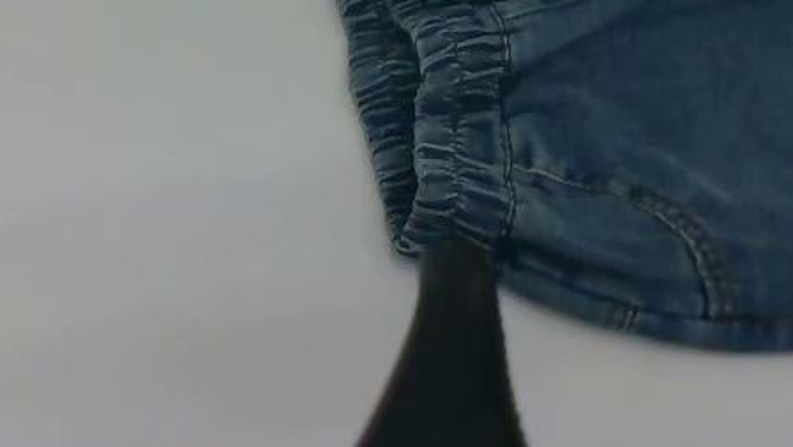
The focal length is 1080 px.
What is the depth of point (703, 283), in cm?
45.7
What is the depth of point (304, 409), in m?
0.442
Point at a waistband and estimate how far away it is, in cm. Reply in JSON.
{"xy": [428, 71], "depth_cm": 50.8}
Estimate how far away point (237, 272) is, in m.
0.479
